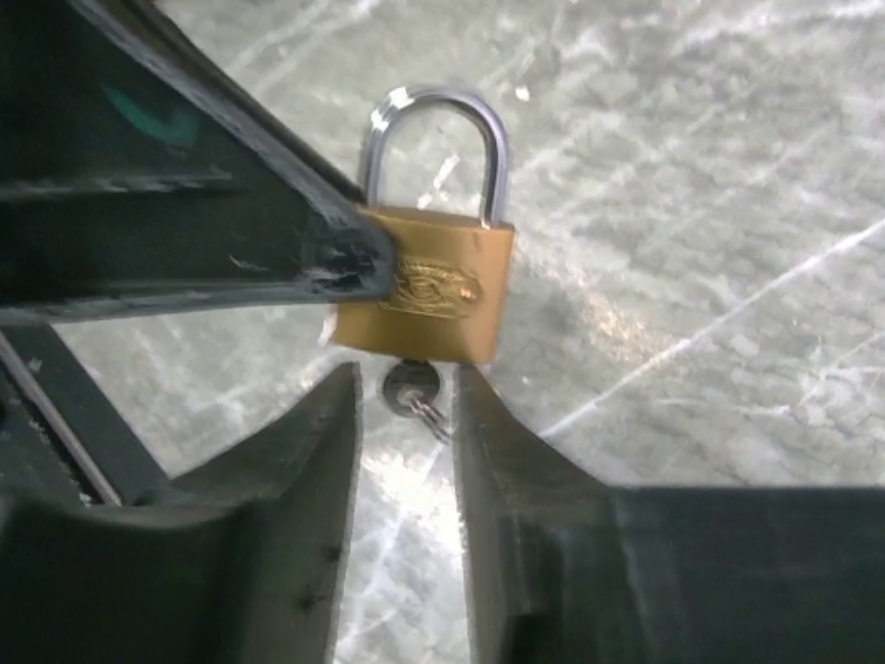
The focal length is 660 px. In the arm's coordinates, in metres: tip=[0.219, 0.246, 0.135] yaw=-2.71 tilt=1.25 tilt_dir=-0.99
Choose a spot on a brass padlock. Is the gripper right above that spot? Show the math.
Brass padlock: pixel (440, 316)
Going straight down, the gripper lands at: (405, 378)
Error right in the image ~ 0.014 m
Error up in the image ~ 0.010 m
Image right, in the arm's axes = (cos(yaw), sin(yaw)) = (cos(-2.71), sin(-2.71)) = (-0.908, -0.418)
Image up, in the arm's axes = (-sin(yaw), cos(yaw)) = (0.418, -0.908)
Move = error right * image right + error up * image up = 0.014 * (-0.908, -0.418) + 0.010 * (0.418, -0.908) = (-0.009, -0.015) m
Target = tip + move = (0.219, 0.246) + (-0.009, -0.015) = (0.210, 0.231) m
Distance to move = sqrt((-0.009)**2 + (-0.015)**2) = 0.017 m
Lined up (within 0.02 m)? 0.017 < 0.02, so yes
